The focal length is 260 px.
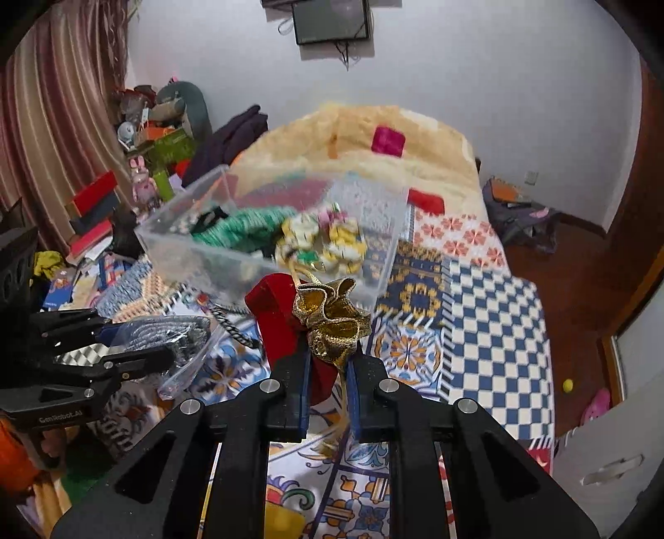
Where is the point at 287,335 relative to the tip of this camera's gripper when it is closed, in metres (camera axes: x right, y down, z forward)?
(-0.019, -0.007, -0.004)

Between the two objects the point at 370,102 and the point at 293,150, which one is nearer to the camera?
the point at 293,150

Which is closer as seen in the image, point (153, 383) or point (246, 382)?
point (153, 383)

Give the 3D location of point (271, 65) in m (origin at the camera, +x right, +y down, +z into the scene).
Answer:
(-0.321, -1.261, 1.137)

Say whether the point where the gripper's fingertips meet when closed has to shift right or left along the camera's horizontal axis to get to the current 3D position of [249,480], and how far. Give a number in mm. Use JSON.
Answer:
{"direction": "left", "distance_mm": 18}

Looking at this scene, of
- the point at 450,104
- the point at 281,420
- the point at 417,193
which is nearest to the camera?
the point at 281,420

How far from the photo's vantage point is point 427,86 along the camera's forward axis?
1.028 meters

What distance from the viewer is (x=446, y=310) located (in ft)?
0.757

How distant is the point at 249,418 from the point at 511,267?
1303mm

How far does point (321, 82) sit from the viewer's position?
1.174m

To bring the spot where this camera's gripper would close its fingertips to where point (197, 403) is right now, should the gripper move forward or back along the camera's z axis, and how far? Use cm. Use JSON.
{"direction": "back", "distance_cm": 6.3}

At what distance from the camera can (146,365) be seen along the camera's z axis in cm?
13.3

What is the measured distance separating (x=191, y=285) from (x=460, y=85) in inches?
60.05

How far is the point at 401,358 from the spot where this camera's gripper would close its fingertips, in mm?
100

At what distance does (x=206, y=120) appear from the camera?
142.3 cm

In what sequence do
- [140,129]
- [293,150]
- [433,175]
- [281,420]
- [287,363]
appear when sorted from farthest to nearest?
[140,129] → [293,150] → [433,175] → [287,363] → [281,420]

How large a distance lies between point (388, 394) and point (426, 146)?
696 mm

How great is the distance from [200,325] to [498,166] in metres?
1.702

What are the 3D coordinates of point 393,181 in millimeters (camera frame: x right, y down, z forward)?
(152, -207, 528)

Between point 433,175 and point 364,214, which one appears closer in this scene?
point 364,214

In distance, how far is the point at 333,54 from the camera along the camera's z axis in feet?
3.365

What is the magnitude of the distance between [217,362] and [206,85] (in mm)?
1904

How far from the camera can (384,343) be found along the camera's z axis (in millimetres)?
208

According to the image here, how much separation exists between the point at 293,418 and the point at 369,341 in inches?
6.06

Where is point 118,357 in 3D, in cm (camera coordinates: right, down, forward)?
(-13.2, 5.3, 11.9)

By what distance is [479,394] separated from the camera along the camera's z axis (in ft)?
0.553

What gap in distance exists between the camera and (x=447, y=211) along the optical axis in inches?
18.19
